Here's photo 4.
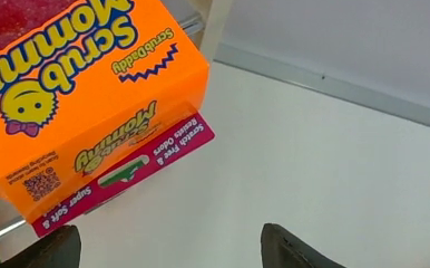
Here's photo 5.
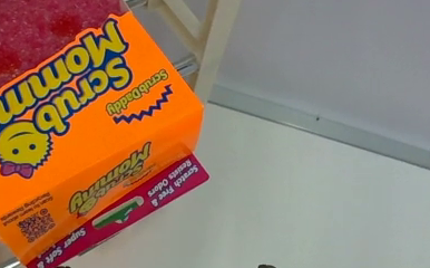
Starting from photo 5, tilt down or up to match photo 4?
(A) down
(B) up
A
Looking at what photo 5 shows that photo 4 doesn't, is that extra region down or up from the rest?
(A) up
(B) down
A
